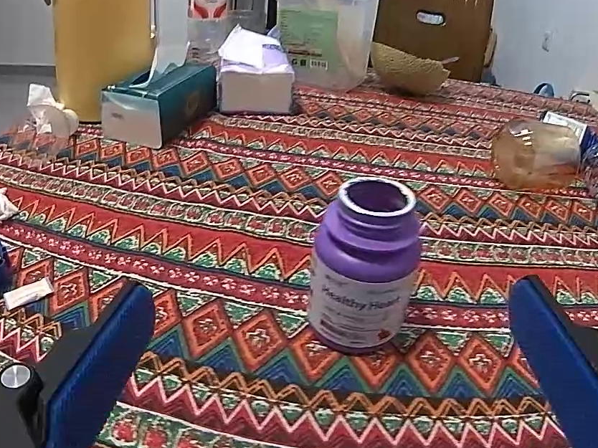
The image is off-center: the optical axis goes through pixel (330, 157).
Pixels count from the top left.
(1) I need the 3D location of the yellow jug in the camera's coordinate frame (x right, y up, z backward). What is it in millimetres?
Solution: [-275, 156, -475]
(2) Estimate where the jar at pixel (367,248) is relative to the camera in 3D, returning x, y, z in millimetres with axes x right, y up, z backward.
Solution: [19, -45, -220]
